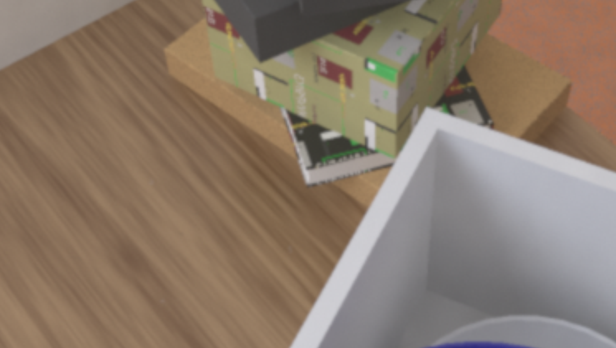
- please estimate depth for the point at 238,291
- 28.3in.
- distance camera the point at 433,144
- 22.8in.
- Which is nearer in depth, the point at 489,226 or the point at 195,17?
- The point at 489,226.
- Who is nearer to the camera, the point at 426,241 or the point at 499,111?
- The point at 426,241.
